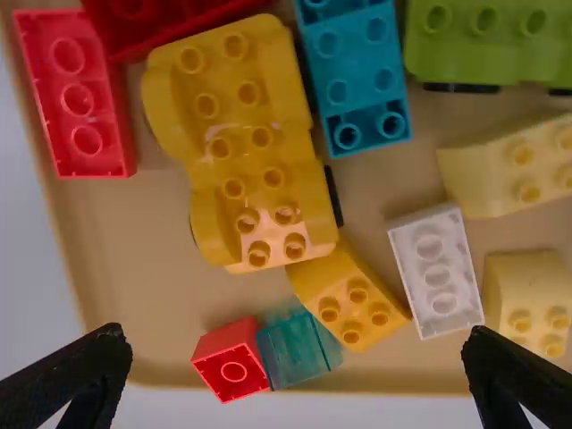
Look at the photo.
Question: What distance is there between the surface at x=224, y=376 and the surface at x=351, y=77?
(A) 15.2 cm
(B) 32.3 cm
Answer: (A)

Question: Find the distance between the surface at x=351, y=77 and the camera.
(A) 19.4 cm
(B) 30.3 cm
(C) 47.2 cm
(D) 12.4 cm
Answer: (D)

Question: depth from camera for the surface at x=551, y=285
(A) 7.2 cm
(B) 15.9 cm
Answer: (B)

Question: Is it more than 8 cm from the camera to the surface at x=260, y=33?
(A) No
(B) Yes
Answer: (B)

